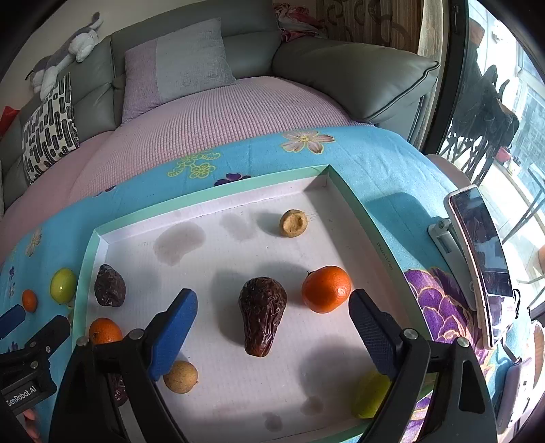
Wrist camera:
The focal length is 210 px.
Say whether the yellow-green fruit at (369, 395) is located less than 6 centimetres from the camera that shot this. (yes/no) No.
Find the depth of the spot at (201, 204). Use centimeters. The spot at (201, 204) sits about 21.2 centimetres away.
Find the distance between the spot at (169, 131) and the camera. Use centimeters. It's about 36.5 centimetres away.
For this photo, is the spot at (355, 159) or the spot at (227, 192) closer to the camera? the spot at (227, 192)
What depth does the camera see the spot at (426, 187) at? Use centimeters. Maybe 22.4 centimetres.
